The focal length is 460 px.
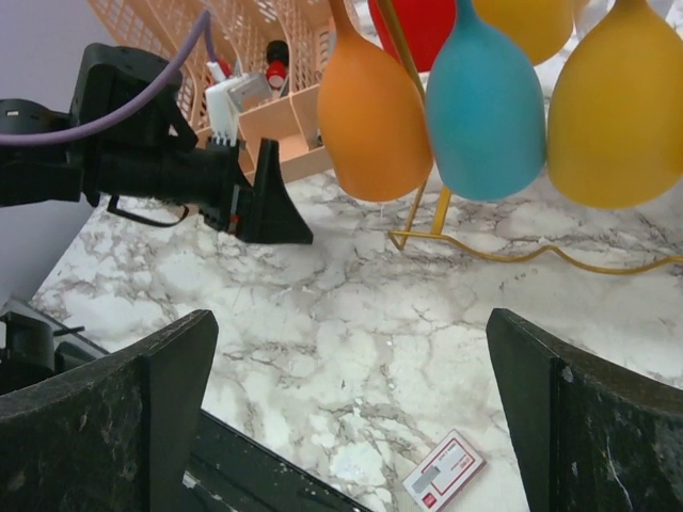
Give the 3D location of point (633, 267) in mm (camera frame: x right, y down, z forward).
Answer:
(280, 11, 425)

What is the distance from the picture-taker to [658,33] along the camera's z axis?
0.721ft

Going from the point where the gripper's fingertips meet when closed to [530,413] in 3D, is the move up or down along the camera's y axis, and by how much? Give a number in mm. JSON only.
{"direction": "down", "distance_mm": 18}

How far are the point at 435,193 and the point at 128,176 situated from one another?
33.2cm

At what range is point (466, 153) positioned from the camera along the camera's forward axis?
11.46 inches

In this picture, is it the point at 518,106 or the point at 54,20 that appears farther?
the point at 54,20

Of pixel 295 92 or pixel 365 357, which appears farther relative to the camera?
pixel 295 92

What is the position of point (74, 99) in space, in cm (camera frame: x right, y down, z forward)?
(-21.2, -12.4, 37.9)

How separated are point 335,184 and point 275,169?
200 millimetres

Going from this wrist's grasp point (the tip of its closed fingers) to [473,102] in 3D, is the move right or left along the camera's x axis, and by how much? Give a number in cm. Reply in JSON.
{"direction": "right", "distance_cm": 7.3}

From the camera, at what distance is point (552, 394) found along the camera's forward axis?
95 mm

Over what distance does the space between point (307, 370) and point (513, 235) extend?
0.271 metres

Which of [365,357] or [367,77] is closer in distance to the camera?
[367,77]

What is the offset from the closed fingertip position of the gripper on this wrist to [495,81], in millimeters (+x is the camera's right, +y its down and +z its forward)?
(84, -120, 111)

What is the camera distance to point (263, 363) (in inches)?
21.47

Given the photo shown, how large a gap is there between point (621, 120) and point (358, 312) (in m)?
0.343

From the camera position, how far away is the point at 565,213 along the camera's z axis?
0.478m

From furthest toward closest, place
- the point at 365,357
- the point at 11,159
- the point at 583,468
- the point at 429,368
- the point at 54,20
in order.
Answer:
1. the point at 54,20
2. the point at 365,357
3. the point at 429,368
4. the point at 11,159
5. the point at 583,468

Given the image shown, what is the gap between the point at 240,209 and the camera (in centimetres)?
44.9

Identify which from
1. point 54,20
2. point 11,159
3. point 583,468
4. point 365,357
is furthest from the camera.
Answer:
point 54,20

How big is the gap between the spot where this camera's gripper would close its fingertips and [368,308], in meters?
0.376

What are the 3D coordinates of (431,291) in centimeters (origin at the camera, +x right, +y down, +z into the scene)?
(9.9, 3.9, 50.0)

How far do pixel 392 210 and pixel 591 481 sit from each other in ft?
1.652

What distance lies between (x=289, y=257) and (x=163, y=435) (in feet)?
1.616

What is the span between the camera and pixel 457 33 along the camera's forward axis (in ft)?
0.844

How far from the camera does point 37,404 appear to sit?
0.078m

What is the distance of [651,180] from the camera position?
0.861 feet
